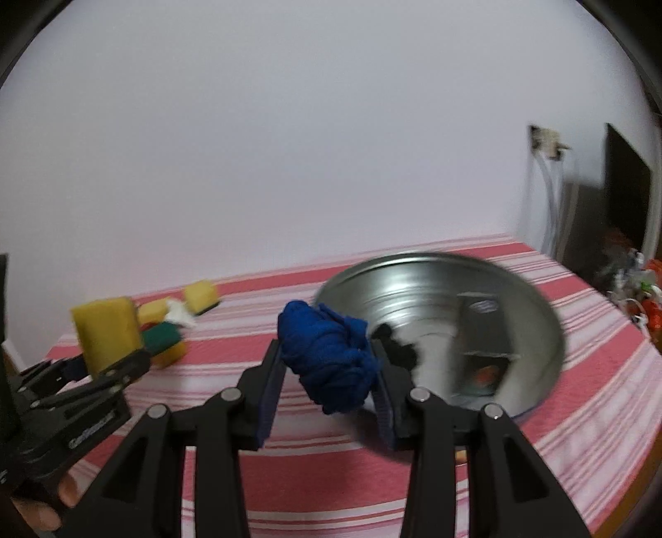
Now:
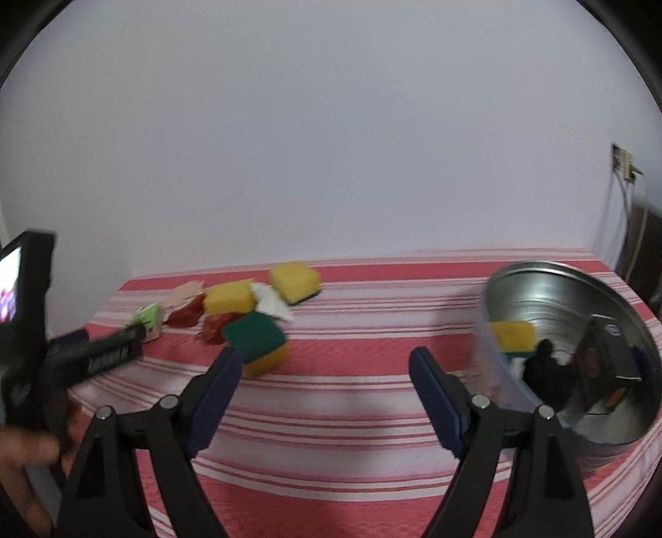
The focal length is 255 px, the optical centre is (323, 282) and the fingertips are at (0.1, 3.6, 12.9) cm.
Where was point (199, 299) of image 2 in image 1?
[130, 314]
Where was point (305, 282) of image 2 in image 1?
[206, 294]
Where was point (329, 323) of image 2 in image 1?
[221, 326]
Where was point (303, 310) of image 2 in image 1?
[204, 318]
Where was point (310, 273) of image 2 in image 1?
[211, 287]
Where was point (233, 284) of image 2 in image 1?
[155, 302]
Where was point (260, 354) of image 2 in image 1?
[159, 351]
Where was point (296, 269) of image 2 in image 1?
[200, 284]
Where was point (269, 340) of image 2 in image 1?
[167, 341]
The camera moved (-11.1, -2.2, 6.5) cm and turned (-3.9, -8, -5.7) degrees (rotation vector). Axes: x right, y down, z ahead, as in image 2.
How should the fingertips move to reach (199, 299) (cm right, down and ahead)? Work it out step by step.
Same point in image 1: (130, 314)
Lens distortion: too large to triangulate
Estimated depth ≈ 33.1 cm
Right of the camera ≈ -17.5 cm
Down from the camera ≈ 2.3 cm
Offset = (right, down, depth) - fingertips = (-17.5, 2.3, 33.1) - (0.1, 3.6, 12.9) = (-17.6, -1.3, 20.2) cm
Between the fingers? no
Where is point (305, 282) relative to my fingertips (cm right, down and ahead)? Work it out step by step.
Same point in image 1: (206, 294)
Lens distortion: too large to triangulate
Estimated depth ≈ 33.4 cm
Right of the camera = (x - centre x) * depth / focal length = (305 - 323) * 33.4 / 255 = -2.4 cm
Down from the camera = (y - centre y) * depth / focal length = (282 - 282) * 33.4 / 255 = 0.0 cm
Offset = (right, down, depth) - fingertips = (-2.4, 0.0, 33.4) - (0.1, 3.6, 12.9) = (-2.5, -3.6, 20.5) cm
Between the fingers? no
